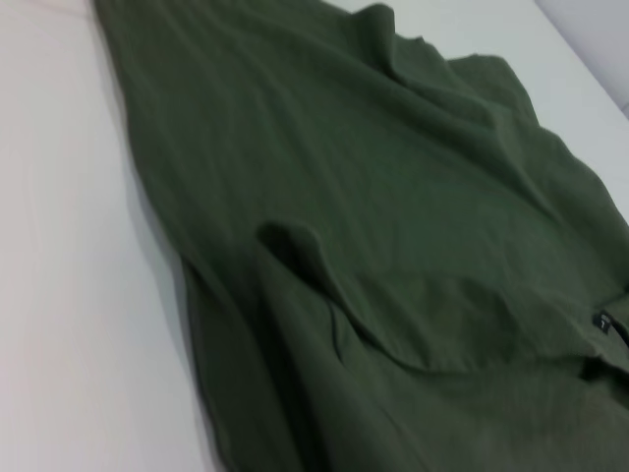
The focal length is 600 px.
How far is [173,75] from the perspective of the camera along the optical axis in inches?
12.92

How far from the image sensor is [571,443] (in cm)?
32.8

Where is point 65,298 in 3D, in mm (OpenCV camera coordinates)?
(-86, 20, 214)

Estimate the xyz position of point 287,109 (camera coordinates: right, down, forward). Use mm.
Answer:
(-13, -82, 373)

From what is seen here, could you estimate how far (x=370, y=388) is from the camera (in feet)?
0.878

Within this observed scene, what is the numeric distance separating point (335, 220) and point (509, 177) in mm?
220

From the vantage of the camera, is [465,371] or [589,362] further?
[589,362]

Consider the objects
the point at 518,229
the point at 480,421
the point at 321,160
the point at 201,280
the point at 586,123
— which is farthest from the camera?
the point at 586,123

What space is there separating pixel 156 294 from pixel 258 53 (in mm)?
216

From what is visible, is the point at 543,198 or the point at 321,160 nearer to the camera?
the point at 321,160

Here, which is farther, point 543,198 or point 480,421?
point 543,198

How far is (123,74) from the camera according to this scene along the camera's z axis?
0.307m

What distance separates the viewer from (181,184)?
27.8cm

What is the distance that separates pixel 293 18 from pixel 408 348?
0.908 feet

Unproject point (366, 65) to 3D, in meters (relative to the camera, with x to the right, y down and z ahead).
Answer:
(0.045, -0.135, 0.462)

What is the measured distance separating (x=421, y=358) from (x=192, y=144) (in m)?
0.158

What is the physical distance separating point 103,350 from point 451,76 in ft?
1.439

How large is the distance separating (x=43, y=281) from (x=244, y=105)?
0.174 metres

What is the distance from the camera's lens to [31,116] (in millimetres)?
257

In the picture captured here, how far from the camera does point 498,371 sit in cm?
33.1

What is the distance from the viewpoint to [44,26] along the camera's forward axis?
297 mm

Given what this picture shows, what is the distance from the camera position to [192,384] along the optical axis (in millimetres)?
221

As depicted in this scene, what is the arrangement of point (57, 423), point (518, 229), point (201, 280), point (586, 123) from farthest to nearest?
1. point (586, 123)
2. point (518, 229)
3. point (201, 280)
4. point (57, 423)
